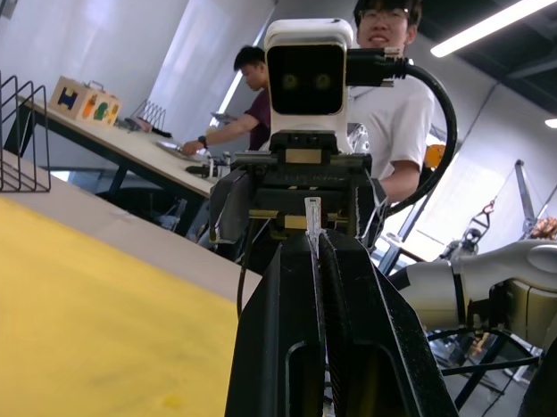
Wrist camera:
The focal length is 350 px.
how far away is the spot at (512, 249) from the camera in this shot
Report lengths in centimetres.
33.1 cm or so.
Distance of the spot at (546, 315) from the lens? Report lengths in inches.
Roughly 11.5 in from the viewpoint.
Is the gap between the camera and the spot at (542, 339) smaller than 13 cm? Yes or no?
No.
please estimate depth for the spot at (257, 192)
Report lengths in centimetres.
Around 20.6 cm.
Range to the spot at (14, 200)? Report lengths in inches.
The depth is 20.4 in.
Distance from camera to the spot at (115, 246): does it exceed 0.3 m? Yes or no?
Yes.
